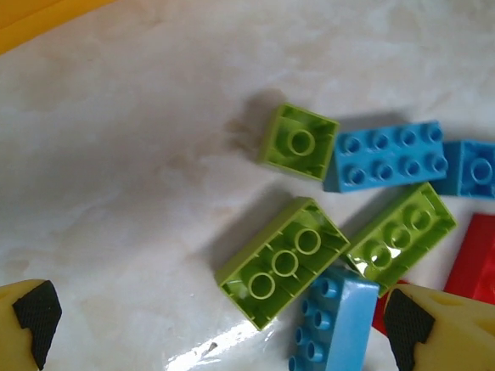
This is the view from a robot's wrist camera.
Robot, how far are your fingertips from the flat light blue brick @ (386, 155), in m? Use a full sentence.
The straight-line distance between the gripper tips and the flat light blue brick @ (386, 155) is 0.13 m.
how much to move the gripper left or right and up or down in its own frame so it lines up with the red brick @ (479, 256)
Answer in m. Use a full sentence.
The alignment correction needed for the red brick @ (479, 256) in the gripper's frame is 0.15 m right and 0.05 m down.
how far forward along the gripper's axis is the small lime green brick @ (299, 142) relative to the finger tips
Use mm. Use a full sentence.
In the gripper's forward direction, the gap from the tips to the small lime green brick @ (299, 142) measures 96 mm.
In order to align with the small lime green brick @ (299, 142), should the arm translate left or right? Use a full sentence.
From the hand's current position, the small lime green brick @ (299, 142) is to the right.
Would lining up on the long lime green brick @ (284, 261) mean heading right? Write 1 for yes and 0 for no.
1
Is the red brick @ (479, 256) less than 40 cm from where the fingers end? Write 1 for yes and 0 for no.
1
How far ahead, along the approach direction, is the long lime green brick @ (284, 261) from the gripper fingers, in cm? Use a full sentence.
The remaining forward travel before the fingers are even with the long lime green brick @ (284, 261) is 7 cm.
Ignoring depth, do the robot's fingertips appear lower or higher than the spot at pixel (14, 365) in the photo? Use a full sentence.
In the photo, the robot's fingertips appear higher than the spot at pixel (14, 365).
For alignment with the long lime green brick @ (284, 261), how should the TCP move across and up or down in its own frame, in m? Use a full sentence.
In the end effector's frame, pointing the fingers straight at the long lime green brick @ (284, 261) calls for a shift of 0.03 m right and 0.04 m down.
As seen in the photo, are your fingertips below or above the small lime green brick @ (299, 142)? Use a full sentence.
The fingertips appear below the small lime green brick @ (299, 142) in the photo.
